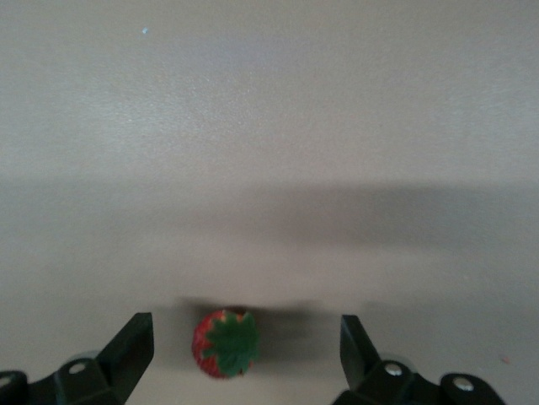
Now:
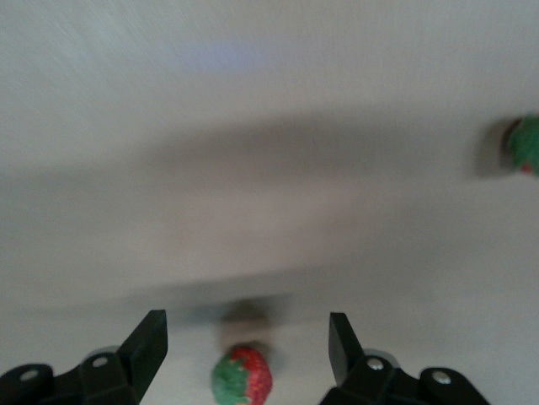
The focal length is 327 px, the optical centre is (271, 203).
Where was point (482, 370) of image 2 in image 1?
out of view
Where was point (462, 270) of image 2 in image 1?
out of view
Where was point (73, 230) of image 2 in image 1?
out of view
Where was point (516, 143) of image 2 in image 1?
out of view
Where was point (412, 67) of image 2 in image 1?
out of view
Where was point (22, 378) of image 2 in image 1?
on the gripper
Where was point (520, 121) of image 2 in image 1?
out of view
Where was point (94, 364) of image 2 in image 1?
on the gripper
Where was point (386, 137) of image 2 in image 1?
out of view
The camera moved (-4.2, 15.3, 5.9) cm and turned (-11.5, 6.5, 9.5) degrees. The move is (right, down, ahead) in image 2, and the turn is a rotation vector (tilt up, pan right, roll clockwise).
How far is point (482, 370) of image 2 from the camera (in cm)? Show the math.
Same point in image 1: out of view, so can't triangulate
Depth by eye ≈ 20.7 cm
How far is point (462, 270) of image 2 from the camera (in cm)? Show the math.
Same point in image 1: out of view, so can't triangulate
Depth by eye ≈ 18.0 cm
